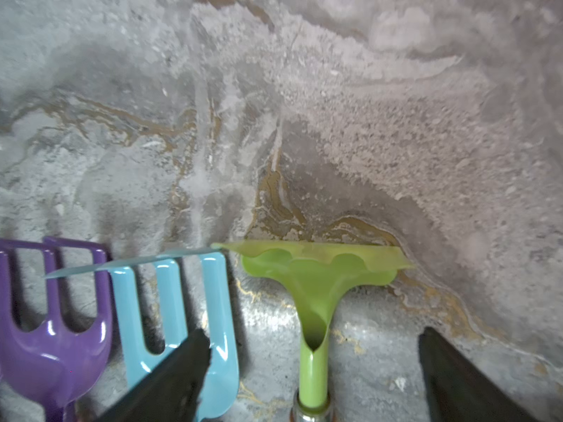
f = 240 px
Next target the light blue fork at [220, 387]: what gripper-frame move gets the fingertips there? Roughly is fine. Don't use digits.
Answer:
Left: five centimetres, down: five centimetres and forward: one centimetre.
